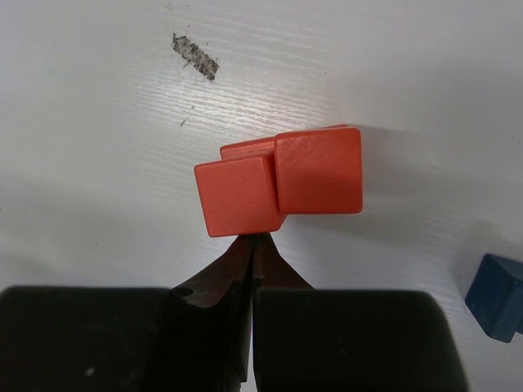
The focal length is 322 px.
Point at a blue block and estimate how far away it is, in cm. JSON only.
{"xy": [498, 296], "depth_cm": 14.2}
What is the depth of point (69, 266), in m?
0.223
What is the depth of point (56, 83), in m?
0.193
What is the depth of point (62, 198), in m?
0.211
